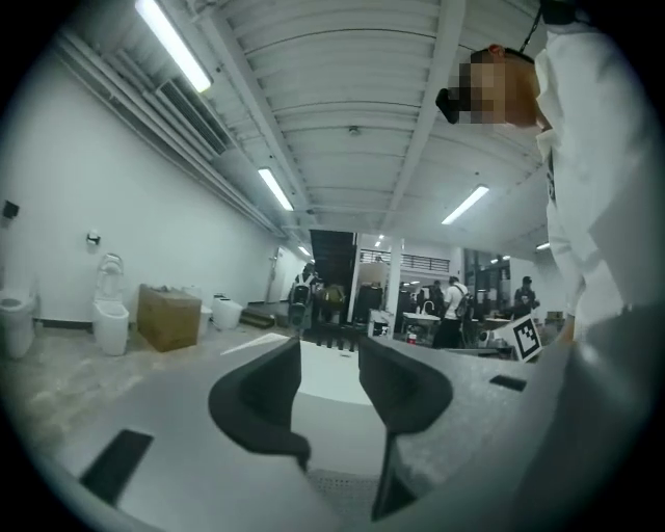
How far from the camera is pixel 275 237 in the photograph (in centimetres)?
510.0

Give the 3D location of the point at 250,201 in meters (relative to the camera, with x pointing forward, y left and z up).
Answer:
(3.335, 1.907, 1.456)

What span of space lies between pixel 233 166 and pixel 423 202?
3.573 metres

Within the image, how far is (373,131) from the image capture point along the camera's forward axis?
1.519 metres

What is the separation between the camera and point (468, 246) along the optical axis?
3.438 meters

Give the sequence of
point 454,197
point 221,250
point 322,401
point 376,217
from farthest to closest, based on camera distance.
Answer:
point 376,217 → point 221,250 → point 454,197 → point 322,401

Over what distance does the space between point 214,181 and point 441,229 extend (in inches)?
197.26

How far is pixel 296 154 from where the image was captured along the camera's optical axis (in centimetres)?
201.3

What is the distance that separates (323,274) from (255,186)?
326.0 centimetres

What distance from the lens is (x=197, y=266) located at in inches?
94.17

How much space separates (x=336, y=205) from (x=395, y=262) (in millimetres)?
1945

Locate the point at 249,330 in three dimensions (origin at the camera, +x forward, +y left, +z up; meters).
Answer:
(2.847, 1.669, -1.403)

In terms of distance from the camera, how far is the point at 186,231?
2055 millimetres

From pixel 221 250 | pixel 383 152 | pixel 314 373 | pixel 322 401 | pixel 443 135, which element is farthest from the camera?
pixel 221 250

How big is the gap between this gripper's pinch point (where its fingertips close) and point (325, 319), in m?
3.736

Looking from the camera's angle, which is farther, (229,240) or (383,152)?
(229,240)

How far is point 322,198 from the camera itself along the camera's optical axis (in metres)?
3.167

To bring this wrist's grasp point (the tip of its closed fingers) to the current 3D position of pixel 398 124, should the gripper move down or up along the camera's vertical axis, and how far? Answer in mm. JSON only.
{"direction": "up", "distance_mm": 1623}

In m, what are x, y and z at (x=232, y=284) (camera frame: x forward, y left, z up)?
(3.400, 2.396, -0.525)

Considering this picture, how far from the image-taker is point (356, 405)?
648mm

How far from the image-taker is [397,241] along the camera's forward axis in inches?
148.06

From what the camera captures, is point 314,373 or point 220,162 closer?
point 314,373

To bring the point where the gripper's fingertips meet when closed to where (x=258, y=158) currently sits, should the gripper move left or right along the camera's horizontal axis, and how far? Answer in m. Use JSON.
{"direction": "left", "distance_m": 1.170}

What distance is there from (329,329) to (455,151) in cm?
390.9

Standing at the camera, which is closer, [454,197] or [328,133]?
[328,133]

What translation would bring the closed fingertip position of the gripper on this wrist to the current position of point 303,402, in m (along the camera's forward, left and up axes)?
(0.558, 0.156, -0.699)

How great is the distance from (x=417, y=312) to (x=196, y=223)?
4933 mm
